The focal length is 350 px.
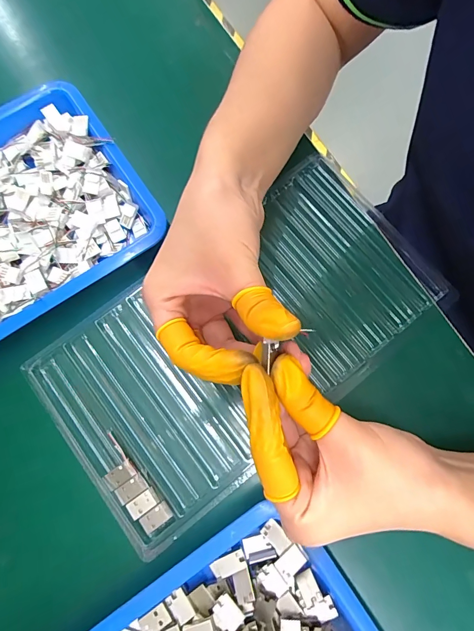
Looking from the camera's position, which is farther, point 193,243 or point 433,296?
point 433,296

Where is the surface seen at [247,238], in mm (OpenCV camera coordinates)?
(5, -40, 184)

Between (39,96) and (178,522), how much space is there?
1.123 ft

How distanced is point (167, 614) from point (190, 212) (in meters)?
0.237

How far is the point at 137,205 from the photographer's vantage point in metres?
0.276

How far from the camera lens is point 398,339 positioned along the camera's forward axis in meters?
0.259

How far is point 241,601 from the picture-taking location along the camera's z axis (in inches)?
8.59

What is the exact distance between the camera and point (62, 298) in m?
0.250

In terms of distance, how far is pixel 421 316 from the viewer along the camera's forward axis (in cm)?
26.1

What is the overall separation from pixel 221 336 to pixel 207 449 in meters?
0.088

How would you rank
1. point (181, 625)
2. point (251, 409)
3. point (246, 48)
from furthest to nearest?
point (246, 48)
point (181, 625)
point (251, 409)

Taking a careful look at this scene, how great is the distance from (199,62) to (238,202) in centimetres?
21.5

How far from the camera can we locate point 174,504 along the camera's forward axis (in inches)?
9.30

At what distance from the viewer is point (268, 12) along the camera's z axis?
273 mm

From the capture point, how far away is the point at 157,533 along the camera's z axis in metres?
0.231

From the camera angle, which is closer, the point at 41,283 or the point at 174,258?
the point at 174,258

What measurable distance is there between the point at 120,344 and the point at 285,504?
0.547 ft

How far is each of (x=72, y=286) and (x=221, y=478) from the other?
0.171m

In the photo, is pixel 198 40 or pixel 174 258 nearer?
pixel 174 258

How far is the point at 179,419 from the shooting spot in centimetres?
25.5

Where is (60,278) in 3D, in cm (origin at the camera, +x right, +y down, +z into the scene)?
(-13.3, -2.8, 26.4)

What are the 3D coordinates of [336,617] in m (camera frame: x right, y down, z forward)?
(0.060, 0.183, 0.212)

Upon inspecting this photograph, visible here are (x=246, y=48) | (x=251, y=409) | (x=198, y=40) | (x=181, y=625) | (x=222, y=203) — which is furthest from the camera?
(x=198, y=40)
